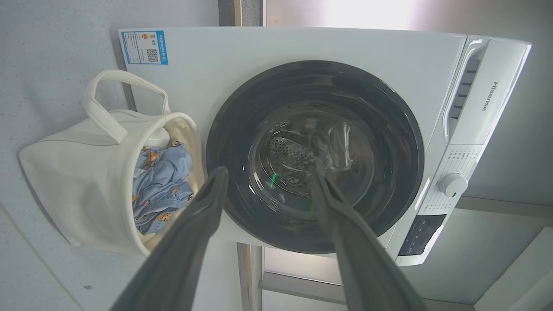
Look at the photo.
To pick up the round white dial, how wide is it across? Reply in plain English. -> The round white dial: about 5.3 cm.
Need to know the nearer one: the round white dial or the dark display strip. Reply in plain English. -> The round white dial.
